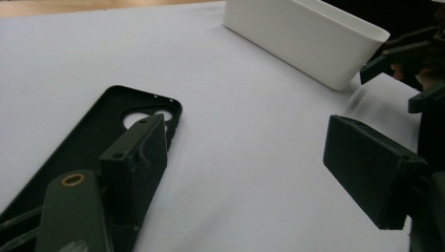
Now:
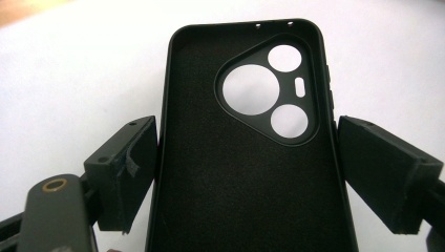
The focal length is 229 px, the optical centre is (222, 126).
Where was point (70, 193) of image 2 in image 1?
on the gripper
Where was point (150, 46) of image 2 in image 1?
[77, 58]
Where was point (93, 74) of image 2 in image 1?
[21, 67]
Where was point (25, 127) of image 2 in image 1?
out of view
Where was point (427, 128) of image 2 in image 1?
[255, 136]
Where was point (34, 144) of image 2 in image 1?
out of view
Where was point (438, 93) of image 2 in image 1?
[271, 119]
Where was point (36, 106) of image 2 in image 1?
out of view
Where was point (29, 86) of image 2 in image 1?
out of view
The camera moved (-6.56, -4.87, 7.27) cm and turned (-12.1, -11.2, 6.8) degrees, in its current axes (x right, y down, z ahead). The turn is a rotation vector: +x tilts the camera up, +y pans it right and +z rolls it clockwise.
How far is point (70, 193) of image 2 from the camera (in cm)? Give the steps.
Match in image 1: it moves with the camera, so can't triangulate
Depth ≈ 5.8 cm
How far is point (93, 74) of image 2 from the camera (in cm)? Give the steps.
Match in image 1: (21, 67)
Lens distortion: small
With the camera's turn undone = (21, 67) rotated by (12.1, 11.2, -6.8) degrees = (72, 45)
Parallax in y = 45 − 74 = -29 px
Pixels from centre = 45 − 126 = -81 px
Depth = (focal length × move down − pixels from centre × move ahead) / parallax = (229 × (-4.87) − (-81) × 7.27) / (-29) = (-1115.23 − (-588.87)) / (-29) = -526.36 / (-29) = 18.2 cm
